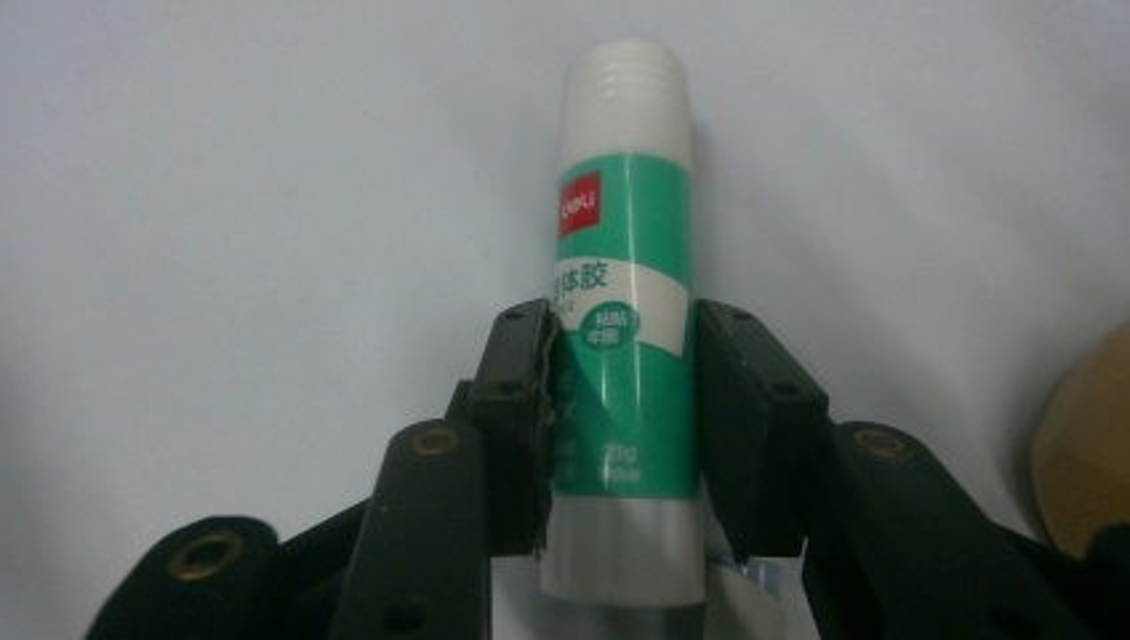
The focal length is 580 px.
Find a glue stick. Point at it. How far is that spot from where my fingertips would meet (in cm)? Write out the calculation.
Where the fingertips would meet: pixel (610, 353), depth ≈ 11.2 cm
Glue stick: pixel (622, 558), depth ≈ 7.4 cm
Forward = object depth − fingertip depth = 7.4 − 11.2 = -3.8 cm
Right of the fingertips ≈ -0.1 cm
Down from the fingertips ≈ 2.4 cm
Straight-line distance = √(forward² + right² + down²) = √((-3.8)² + (-0.1)² + 2.4²) = 4.5 cm
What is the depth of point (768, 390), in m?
0.067
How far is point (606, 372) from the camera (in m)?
0.077
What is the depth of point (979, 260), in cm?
11.8
